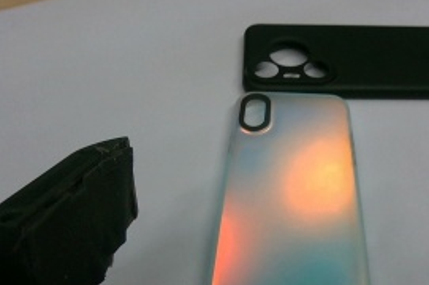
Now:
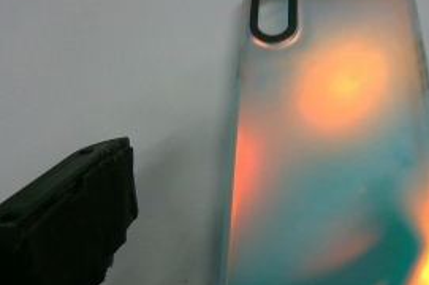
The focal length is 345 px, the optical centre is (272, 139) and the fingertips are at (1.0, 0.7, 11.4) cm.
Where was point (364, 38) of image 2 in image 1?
[315, 131]
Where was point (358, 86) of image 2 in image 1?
[310, 161]
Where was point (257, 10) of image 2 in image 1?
[244, 110]
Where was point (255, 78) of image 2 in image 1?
[240, 153]
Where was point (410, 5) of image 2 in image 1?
[346, 110]
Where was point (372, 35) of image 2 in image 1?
[321, 129]
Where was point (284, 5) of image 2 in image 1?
[262, 107]
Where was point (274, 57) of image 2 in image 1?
[254, 140]
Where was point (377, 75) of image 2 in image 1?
[323, 154]
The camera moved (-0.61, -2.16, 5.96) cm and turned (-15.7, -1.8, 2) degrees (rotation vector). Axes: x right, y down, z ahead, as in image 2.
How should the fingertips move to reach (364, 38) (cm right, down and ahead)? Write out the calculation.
In image 1: (315, 131)
Lens distortion: small
Corrected for the turn = (315, 131) rotated by (15.7, 1.8, -2) degrees = (326, 31)
Shift in x = 326 - 364 = -38 px
Pixels from centre = 326 - 272 = 54 px
Depth = (focal length * move right - pixels from centre * move ahead) / shift = (345 * (-0.61) - 54 * 5.96) / (-38) = (-210.45 - 321.84) / (-38) = -532.29 / (-38) = 14.0 cm
Right of the camera = (x - centre x) * depth / focal length = (364 - 272) * 14.0 / 345 = 3.7 cm
Down from the camera = (y - centre y) * depth / focal length = (38 - 139) * 14.0 / 345 = -4.1 cm
Offset = (right, down, depth) - fingertips = (3.7, -4.1, 14.0) - (1.0, 0.7, 11.4) = (2.7, -4.8, 2.6) cm
Would the fingertips close on that exact spot? no
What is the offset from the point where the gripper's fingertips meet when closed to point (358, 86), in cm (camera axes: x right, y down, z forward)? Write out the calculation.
In image 1: (310, 161)
Lens distortion: small
Corrected for the turn = (310, 161) rotated by (15.7, 1.8, -2) degrees = (321, 64)
Shift in x = 321 - 358 = -37 px
Pixels from centre = 321 - 272 = 49 px
Depth = (focal length * move right - pixels from centre * move ahead) / shift = (345 * (-0.61) - 49 * 5.96) / (-37) = (-210.45 - 292.04) / (-37) = -502.49 / (-37) = 13.6 cm
Right of the camera = (x - centre x) * depth / focal length = (358 - 272) * 13.6 / 345 = 3.4 cm
Down from the camera = (y - centre y) * depth / focal length = (86 - 139) * 13.6 / 345 = -2.1 cm
Offset = (right, down, depth) - fingertips = (3.4, -2.1, 13.6) - (1.0, 0.7, 11.4) = (2.4, -2.8, 2.2) cm
Would the fingertips close on that exact spot? no
